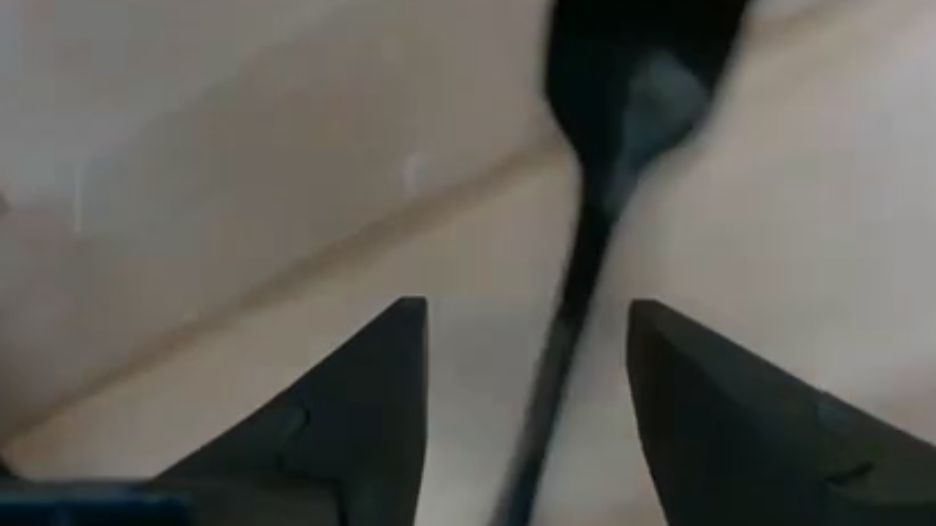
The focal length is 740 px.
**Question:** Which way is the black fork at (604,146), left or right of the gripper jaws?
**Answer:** Right.

